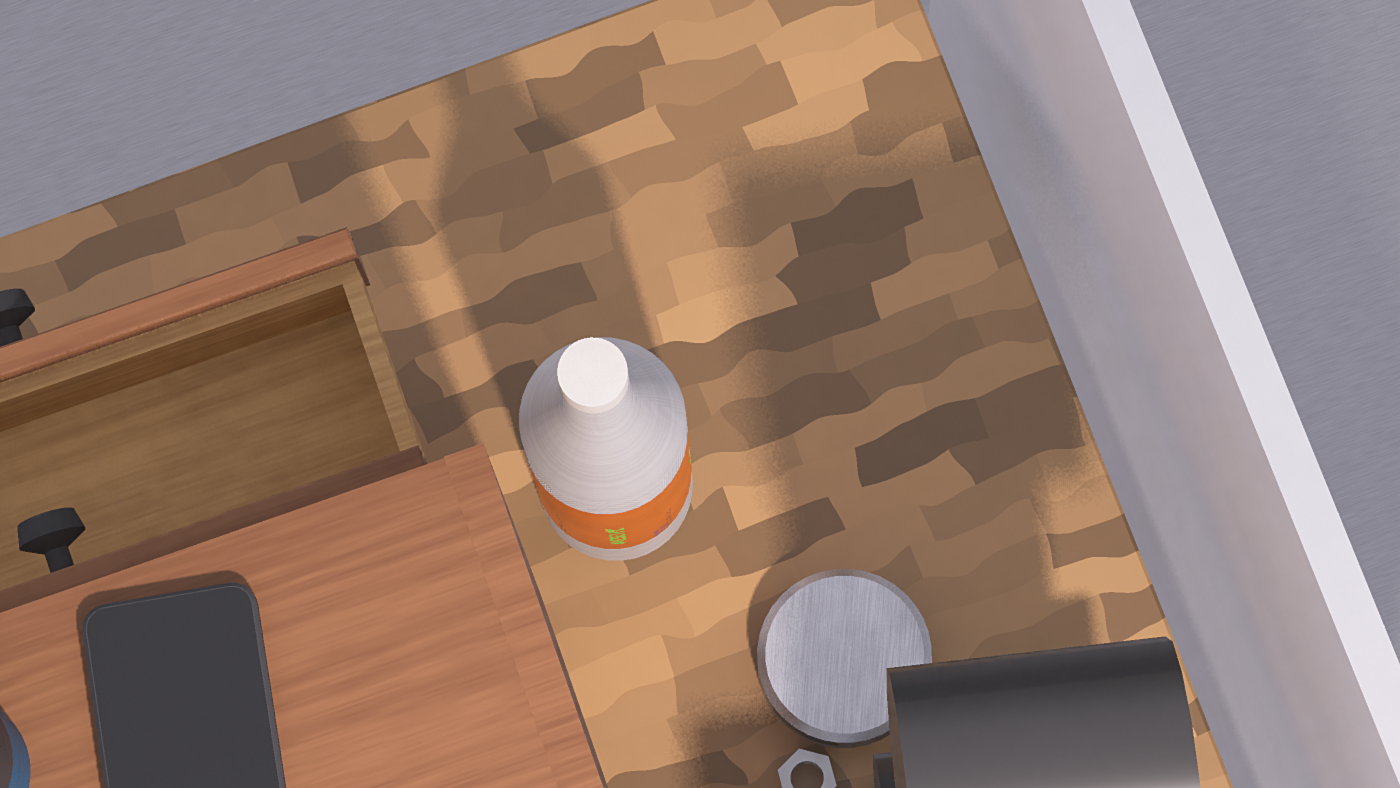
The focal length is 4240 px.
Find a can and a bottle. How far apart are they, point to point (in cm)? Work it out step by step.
Can: at (838, 655), depth ≈ 205.4 cm
Bottle: at (608, 447), depth ≈ 187.9 cm
Gap in the image plane ≈ 14.9 cm
Depth gap = 205.4 − 187.9 = 17.5 cm
Distance = √(gap in the image plane² + depth gap²) = √(14.9² + 17.5²) = 23.0 cm
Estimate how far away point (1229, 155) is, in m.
2.764
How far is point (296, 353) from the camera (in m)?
1.836
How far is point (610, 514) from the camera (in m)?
1.952
